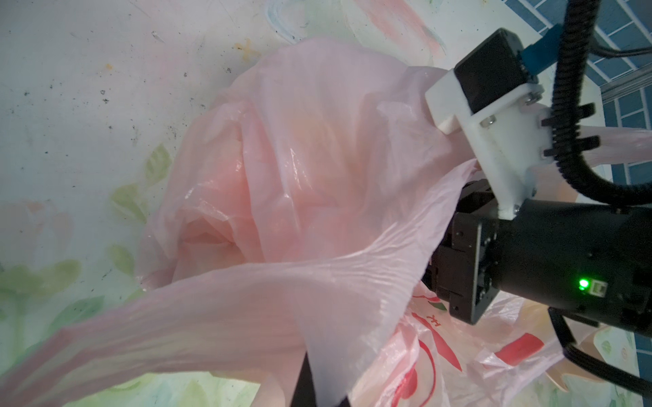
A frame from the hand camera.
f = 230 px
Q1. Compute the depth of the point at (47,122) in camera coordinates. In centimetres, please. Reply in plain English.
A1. Relative to the camera, the point at (47,122) sits at a depth of 16.1 centimetres.

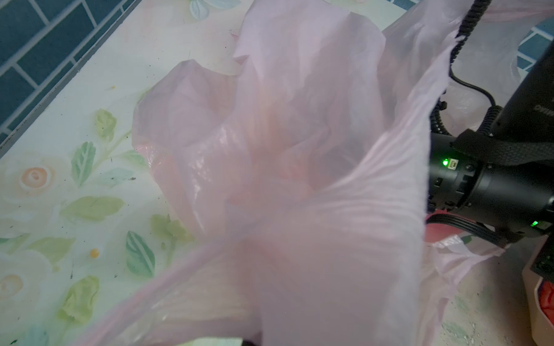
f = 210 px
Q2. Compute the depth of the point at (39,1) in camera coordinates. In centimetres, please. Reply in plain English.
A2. Relative to the camera, the point at (39,1) sits at a depth of 25.1 centimetres.

